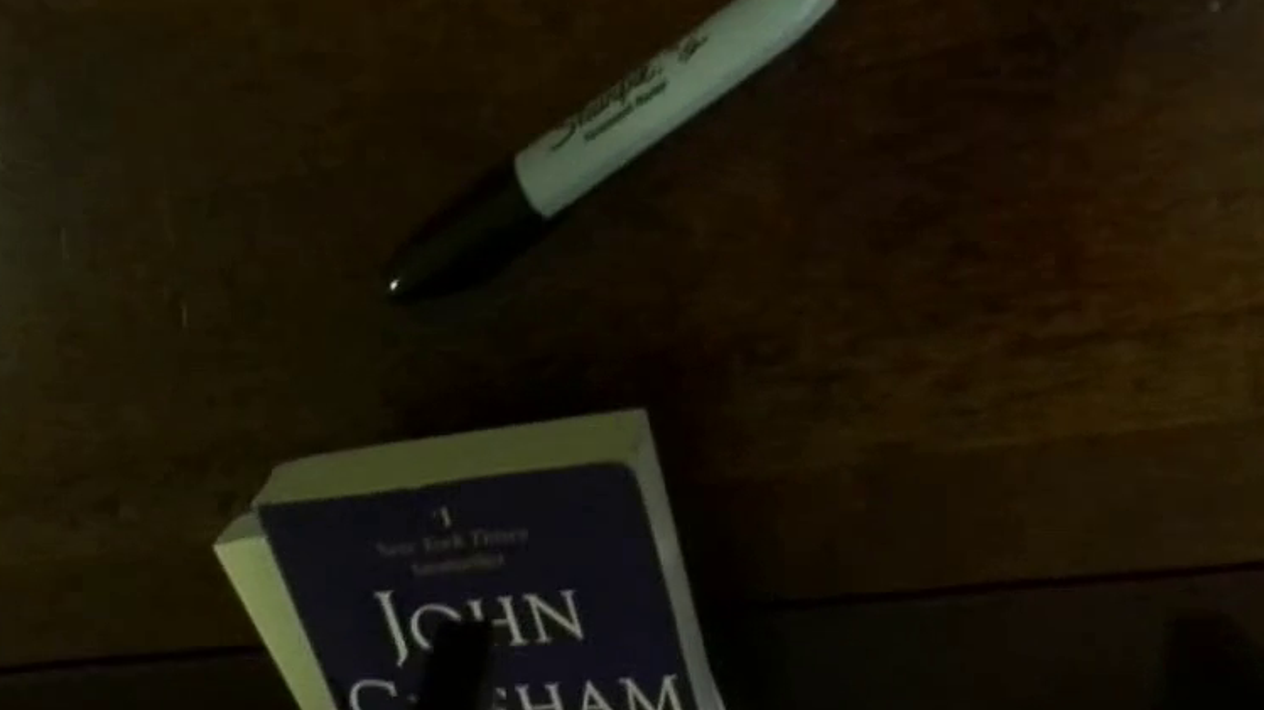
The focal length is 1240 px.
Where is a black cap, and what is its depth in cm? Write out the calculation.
Pixel: (471, 238)
Opposite edges: (437, 214), (488, 277)
Size in pixels = sqrt((488 - 437)**2 + (277 - 214)**2) = 81 px
Real size ~ 2.1 cm
Distance from the camera = focal length * real size / size in pixels = 1240 * 2.1 / 81 = 32.1 cm
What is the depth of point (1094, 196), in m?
0.29
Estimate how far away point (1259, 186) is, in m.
0.28
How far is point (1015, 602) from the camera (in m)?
0.34
